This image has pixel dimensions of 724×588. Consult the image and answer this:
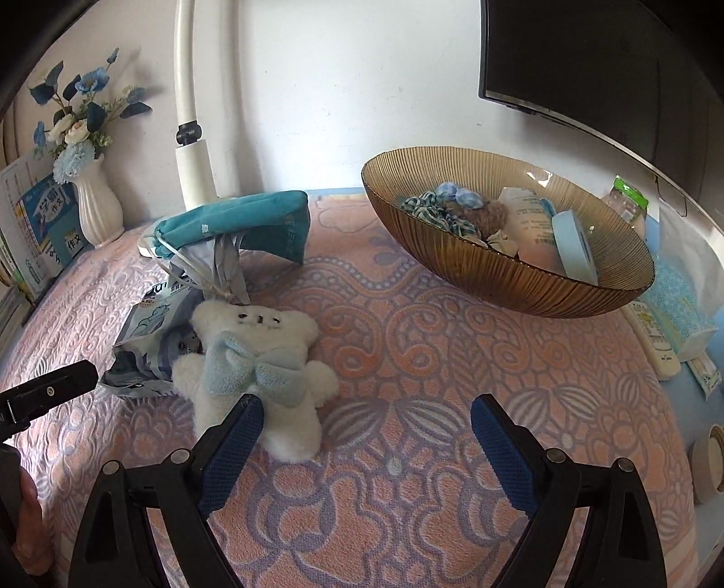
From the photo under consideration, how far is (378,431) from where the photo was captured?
0.439 feet

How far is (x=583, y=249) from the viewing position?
0.514 ft

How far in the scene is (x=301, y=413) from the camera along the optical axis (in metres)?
0.12

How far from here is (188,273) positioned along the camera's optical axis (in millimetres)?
161

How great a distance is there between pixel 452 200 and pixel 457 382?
0.14 m

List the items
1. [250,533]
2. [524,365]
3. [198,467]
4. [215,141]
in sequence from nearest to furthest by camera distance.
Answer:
[198,467], [250,533], [524,365], [215,141]

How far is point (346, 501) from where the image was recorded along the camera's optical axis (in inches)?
4.29

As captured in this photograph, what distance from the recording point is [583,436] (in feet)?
0.38

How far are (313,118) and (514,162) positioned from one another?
0.28 metres

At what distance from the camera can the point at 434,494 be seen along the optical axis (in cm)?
10.9

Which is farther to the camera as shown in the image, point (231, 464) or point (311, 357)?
point (311, 357)

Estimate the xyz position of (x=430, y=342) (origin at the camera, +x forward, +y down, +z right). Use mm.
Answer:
(172, 15, 41)

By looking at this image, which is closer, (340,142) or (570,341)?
(570,341)

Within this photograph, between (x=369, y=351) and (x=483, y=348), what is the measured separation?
0.07m

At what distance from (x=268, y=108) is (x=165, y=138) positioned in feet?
0.61

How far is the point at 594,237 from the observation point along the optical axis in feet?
0.69

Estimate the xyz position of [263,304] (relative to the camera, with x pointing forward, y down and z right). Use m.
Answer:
(0.201, -0.011, -0.076)

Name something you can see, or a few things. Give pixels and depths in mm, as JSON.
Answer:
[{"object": "teal drawstring pouch", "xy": [254, 217], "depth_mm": 153}, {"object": "pink patterned cloth", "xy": [407, 344], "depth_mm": 172}, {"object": "small white teddy bear", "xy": [260, 367], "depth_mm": 117}, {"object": "amber ribbed bowl", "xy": [512, 290], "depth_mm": 133}]
